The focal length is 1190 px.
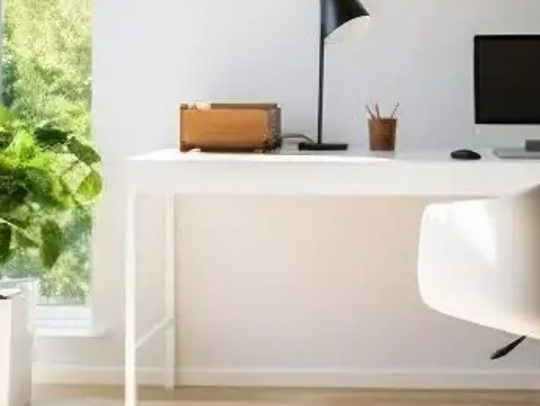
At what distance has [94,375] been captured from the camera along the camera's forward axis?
3.94 metres

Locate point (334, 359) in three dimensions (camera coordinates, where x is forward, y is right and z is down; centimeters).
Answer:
(387, 21, 50)

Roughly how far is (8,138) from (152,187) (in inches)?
17.3

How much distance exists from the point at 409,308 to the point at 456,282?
1.11m

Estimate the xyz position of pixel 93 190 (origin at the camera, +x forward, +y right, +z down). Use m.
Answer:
(3.49, -0.50, -0.04)

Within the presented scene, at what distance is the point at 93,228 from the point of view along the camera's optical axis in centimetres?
395

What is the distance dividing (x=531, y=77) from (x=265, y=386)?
1300 millimetres

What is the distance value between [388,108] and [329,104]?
191 millimetres

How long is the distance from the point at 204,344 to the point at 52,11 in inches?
47.2

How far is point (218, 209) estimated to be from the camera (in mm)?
3871

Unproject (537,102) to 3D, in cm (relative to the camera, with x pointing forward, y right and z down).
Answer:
(343, 79, -29)

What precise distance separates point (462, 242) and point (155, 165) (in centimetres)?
100

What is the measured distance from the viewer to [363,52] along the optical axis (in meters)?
3.78

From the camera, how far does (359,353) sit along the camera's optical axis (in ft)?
12.7

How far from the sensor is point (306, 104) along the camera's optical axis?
3811 mm

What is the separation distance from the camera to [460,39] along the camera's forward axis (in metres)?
3.73

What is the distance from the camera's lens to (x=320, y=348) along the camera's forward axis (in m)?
3.88

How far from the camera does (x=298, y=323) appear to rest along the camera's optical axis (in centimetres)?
388
